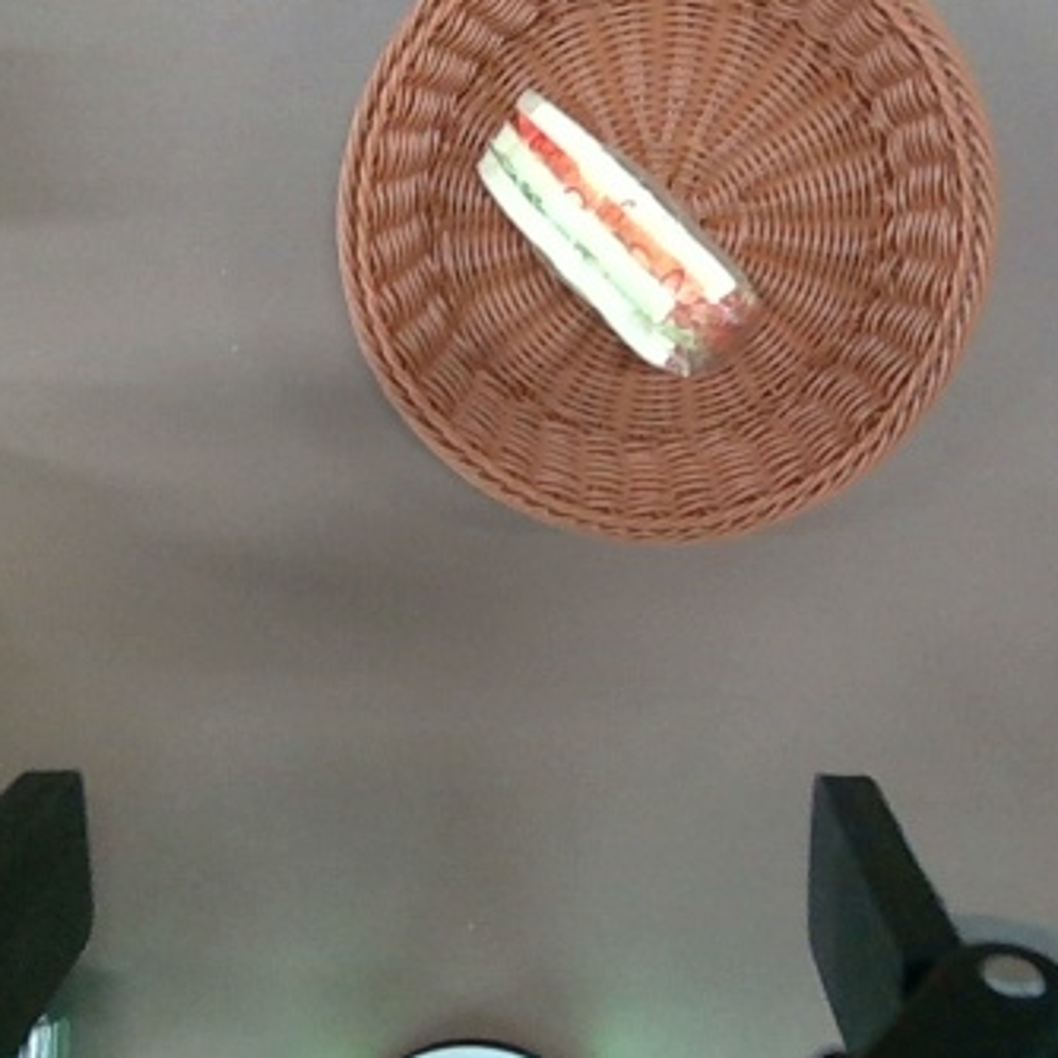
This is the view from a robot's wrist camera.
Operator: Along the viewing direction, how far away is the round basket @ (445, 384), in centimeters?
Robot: Close to 58.9 cm.
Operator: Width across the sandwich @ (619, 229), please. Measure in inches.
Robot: Something like 2.1 in.
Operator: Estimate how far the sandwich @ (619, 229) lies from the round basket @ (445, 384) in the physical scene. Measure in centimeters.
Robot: Straight line: 13.0 cm.
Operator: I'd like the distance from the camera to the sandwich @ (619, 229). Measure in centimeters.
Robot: Roughly 50.8 cm.
